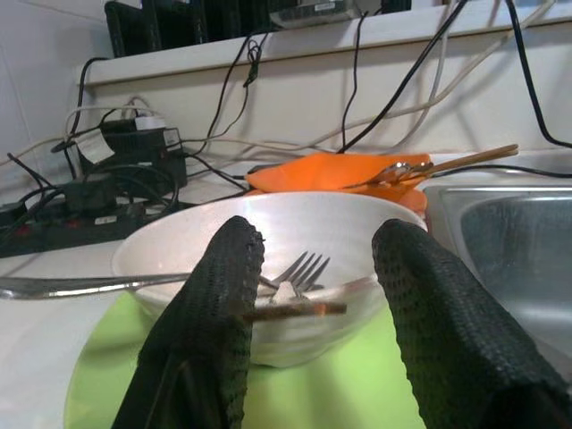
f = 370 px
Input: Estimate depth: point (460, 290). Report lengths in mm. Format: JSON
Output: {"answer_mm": 65}
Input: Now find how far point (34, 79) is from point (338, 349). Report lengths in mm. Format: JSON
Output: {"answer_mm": 715}
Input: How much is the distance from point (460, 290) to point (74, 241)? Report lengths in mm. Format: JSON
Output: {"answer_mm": 451}
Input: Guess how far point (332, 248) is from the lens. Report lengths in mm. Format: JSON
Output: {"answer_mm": 237}
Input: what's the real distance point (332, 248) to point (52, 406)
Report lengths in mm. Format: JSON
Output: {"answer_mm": 174}
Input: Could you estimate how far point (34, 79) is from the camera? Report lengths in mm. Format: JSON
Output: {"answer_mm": 625}
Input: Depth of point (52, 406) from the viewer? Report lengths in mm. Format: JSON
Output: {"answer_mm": 179}
